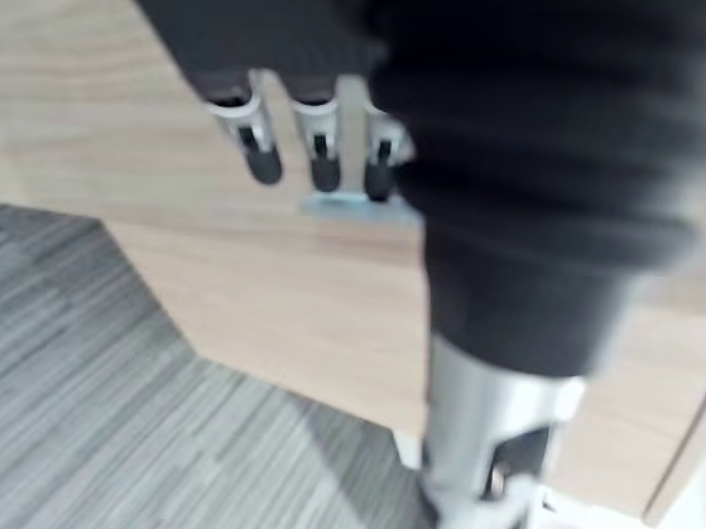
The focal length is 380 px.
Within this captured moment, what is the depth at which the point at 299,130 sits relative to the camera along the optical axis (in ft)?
0.46

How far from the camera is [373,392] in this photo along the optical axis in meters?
0.54

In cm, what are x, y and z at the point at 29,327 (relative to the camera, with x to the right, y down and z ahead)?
(-51.0, 10.0, 63.9)

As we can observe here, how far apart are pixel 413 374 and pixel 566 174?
0.43 metres

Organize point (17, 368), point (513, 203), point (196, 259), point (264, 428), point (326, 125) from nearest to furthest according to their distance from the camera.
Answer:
1. point (513, 203)
2. point (326, 125)
3. point (196, 259)
4. point (17, 368)
5. point (264, 428)

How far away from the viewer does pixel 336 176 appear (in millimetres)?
170

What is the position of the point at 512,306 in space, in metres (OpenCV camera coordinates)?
(0.026, 0.007, 0.060)

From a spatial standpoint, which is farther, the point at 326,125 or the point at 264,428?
the point at 264,428

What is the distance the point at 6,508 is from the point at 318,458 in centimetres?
93.4

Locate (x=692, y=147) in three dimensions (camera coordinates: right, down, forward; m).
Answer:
(0.038, -0.013, 0.040)

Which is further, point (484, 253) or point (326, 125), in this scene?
point (326, 125)

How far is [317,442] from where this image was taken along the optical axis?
1386 mm

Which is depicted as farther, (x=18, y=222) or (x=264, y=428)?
(x=264, y=428)

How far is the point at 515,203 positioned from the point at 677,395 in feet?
1.08

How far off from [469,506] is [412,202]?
0.08m

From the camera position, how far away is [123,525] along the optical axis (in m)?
0.83

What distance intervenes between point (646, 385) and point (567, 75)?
33.5 centimetres

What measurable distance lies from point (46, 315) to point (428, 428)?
766 millimetres

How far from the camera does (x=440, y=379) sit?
76 millimetres

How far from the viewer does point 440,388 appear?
7.7 centimetres

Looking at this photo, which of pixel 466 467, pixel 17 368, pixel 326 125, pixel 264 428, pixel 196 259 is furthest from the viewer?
pixel 264 428

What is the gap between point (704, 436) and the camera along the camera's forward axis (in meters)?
0.28

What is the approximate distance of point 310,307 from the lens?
18.59 inches
